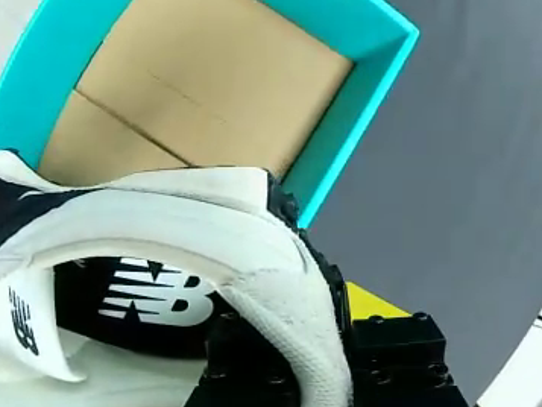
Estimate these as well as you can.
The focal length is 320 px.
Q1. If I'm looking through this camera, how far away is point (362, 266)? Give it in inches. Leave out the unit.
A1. 16.3

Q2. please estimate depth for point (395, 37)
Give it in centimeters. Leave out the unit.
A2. 24.7

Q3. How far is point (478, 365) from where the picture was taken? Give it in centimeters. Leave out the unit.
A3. 50.5

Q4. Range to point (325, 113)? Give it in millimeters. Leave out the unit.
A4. 364

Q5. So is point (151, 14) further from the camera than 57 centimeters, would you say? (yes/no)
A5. No

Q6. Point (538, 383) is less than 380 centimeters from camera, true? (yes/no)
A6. Yes

